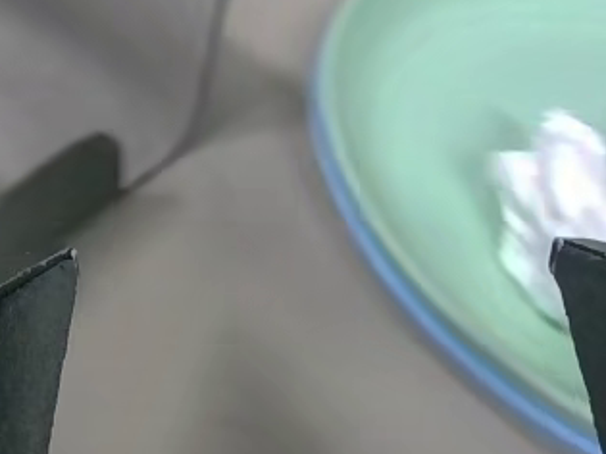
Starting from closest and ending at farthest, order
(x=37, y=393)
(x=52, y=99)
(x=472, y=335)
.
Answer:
(x=37, y=393) → (x=472, y=335) → (x=52, y=99)

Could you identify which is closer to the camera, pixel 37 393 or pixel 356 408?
pixel 37 393

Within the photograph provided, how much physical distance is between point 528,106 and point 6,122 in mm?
147

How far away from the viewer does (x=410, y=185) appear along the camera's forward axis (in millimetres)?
189

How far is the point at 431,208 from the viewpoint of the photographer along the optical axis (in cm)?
18.6

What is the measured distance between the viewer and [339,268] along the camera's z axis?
18.5 centimetres

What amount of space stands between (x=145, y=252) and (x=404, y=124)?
3.03 inches

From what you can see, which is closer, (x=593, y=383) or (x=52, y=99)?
(x=593, y=383)

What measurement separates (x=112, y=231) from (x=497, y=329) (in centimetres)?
8.8

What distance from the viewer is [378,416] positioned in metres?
0.161

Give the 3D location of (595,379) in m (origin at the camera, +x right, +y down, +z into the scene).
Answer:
(0.035, 0.018, 0.097)

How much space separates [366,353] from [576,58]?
134 millimetres

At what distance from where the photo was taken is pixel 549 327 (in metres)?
0.170

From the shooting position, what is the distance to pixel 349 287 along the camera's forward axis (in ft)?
0.595

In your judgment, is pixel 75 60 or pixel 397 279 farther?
pixel 75 60

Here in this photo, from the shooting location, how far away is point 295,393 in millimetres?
159

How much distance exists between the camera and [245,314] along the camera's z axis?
169 mm

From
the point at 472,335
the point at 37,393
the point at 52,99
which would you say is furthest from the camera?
the point at 52,99

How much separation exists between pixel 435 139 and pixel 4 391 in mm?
149

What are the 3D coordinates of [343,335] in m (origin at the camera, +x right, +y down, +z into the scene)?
(0.009, 0.024, 0.172)

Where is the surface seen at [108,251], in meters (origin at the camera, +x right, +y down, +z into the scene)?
(-0.044, 0.005, 0.170)

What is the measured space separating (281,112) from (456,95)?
5.0cm

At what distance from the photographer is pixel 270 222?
0.188m
